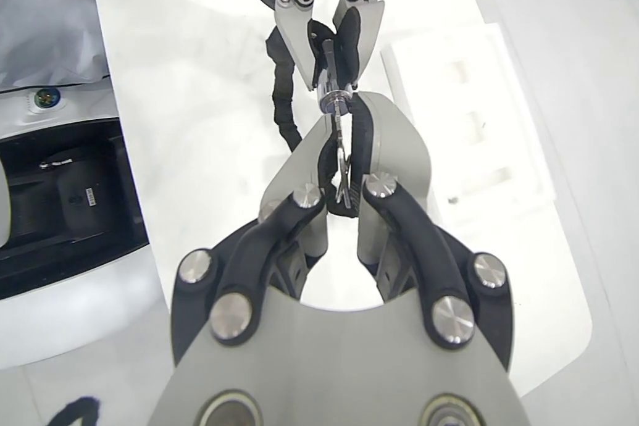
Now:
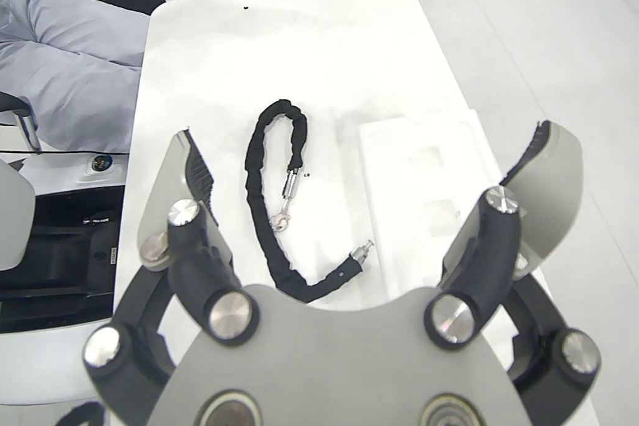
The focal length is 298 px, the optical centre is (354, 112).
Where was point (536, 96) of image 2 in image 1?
[497, 0]
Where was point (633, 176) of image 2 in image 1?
[567, 76]
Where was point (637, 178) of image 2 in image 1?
[570, 78]
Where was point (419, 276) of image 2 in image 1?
[457, 180]
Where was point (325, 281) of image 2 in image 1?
hidden
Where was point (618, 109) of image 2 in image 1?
[562, 15]
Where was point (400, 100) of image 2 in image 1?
[420, 12]
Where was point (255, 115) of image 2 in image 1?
[265, 32]
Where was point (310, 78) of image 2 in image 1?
out of view
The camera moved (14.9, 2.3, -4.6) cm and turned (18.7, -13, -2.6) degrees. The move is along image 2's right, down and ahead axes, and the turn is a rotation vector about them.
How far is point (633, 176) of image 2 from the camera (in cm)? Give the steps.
Same point in image 1: (567, 76)
Lens distortion: too large to triangulate
Estimated depth ~ 109.4 cm
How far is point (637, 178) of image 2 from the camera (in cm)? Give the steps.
Same point in image 1: (570, 78)
Lens distortion: too large to triangulate
Estimated depth ~ 108.9 cm
